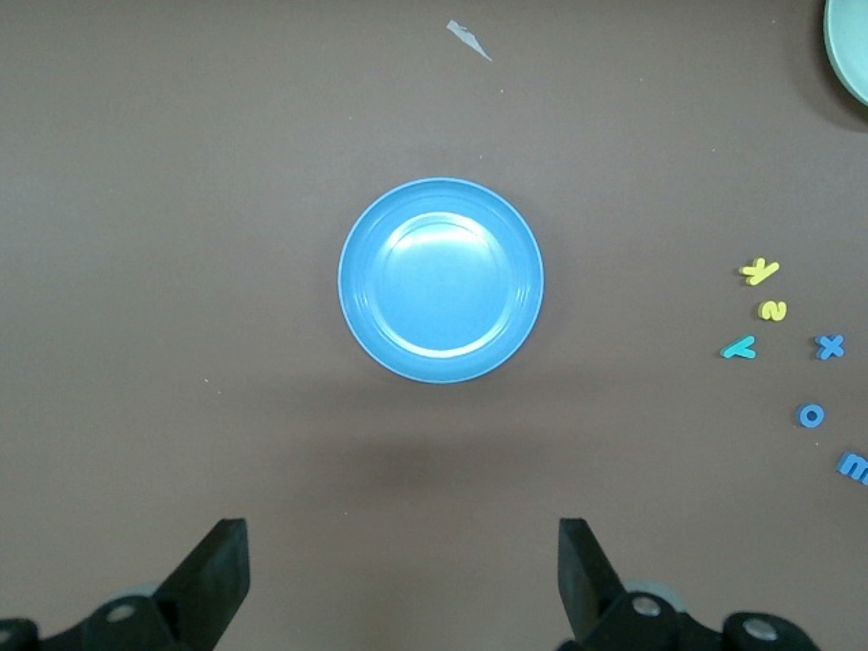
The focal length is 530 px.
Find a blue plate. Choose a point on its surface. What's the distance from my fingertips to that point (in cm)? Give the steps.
Where the fingertips would meet: at (405, 530), depth: about 16.4 cm
Blue plate: at (440, 282), depth: about 52.2 cm
Forward = object depth - fingertip depth = 52.2 - 16.4 = 35.8 cm
Right of the fingertips: about 1.2 cm
Down from the fingertips: about -11.1 cm
Distance = sqrt(forward^2 + right^2 + down^2) = sqrt(35.8^2 + 1.2^2 + (-11.1)^2) = 37.5 cm
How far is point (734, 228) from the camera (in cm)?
52.6
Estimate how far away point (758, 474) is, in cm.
55.8
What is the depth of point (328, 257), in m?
0.526
